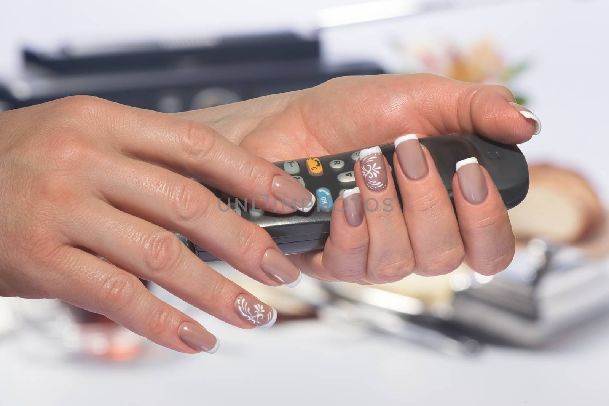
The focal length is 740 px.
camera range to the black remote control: 33cm
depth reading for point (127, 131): 30cm
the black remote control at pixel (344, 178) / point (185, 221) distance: 8cm
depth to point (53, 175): 29cm
